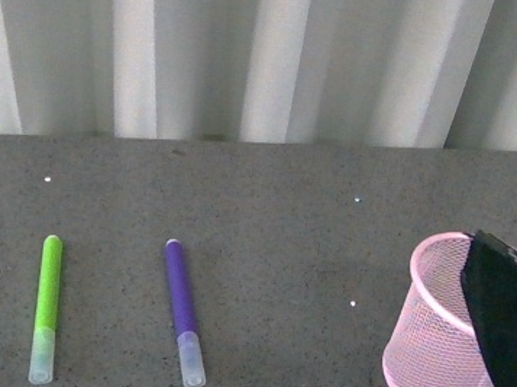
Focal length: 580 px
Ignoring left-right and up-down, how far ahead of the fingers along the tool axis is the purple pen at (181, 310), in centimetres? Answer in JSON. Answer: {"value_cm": 23.3}
